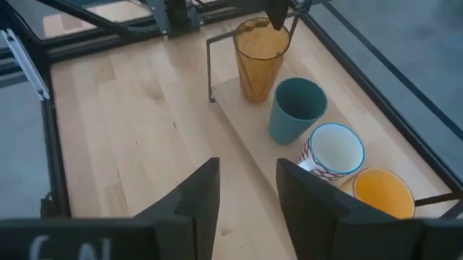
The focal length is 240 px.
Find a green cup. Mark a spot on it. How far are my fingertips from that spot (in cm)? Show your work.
Where the fingertips would meet: pixel (254, 170), depth: about 10.9 cm
Green cup: pixel (299, 105), depth: about 42.9 cm
Forward = object depth - fingertip depth = 42.9 - 10.9 = 32.0 cm
Right of the fingertips: about 11.5 cm
Down from the fingertips: about -6.4 cm
Total distance = sqrt(forward^2 + right^2 + down^2) = sqrt(32.0^2 + 11.5^2 + (-6.4)^2) = 34.6 cm
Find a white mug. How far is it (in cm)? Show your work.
Pixel: (331, 158)
Edge pixels: (308, 138), (360, 166)
Size in the image = sqrt((360 - 308)^2 + (166 - 138)^2) = 59 px
Physical size: about 8.2 cm
Distance from the camera = focal length * physical size / size in the image = 240 * 8.2 / 59 = 33.4 cm
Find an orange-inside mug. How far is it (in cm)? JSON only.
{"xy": [377, 187], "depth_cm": 37.0}
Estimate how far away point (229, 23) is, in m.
0.70
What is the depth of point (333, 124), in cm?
37.1
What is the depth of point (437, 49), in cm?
203.9
